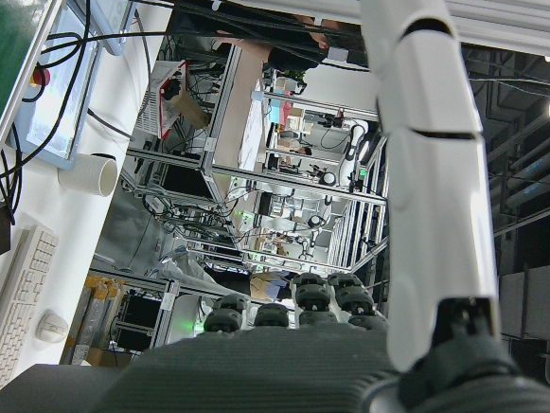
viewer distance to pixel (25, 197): 83 centimeters
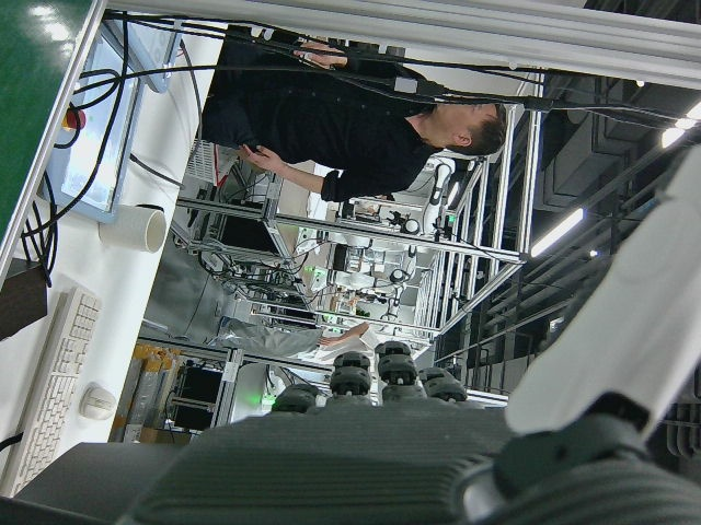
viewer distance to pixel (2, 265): 34 centimeters
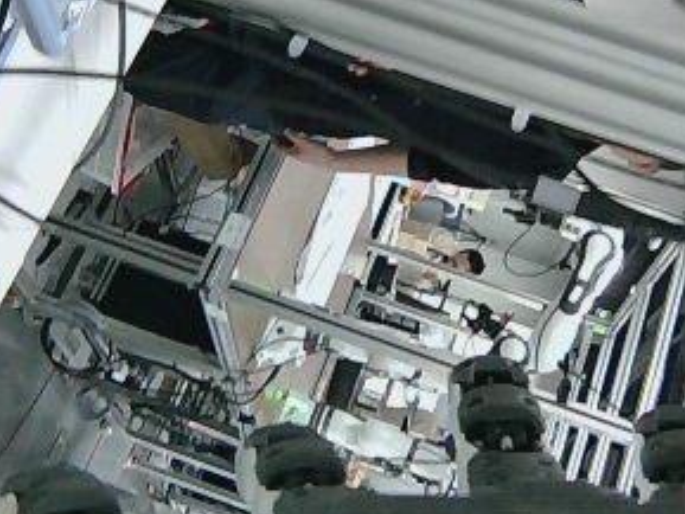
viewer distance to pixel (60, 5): 93 centimeters
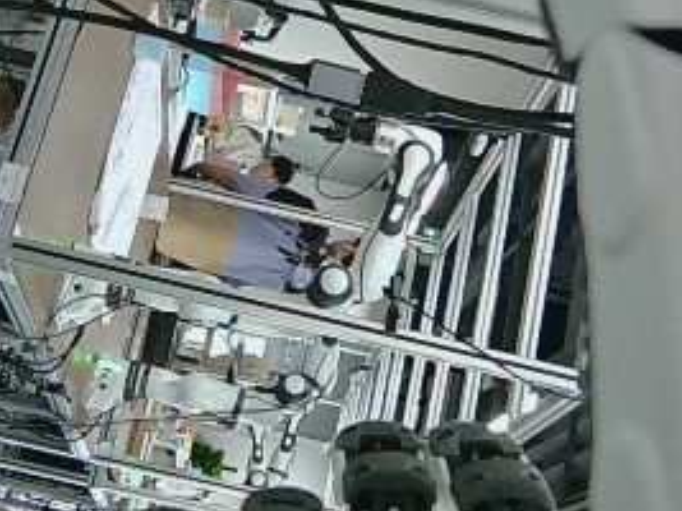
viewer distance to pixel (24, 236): 233 centimeters
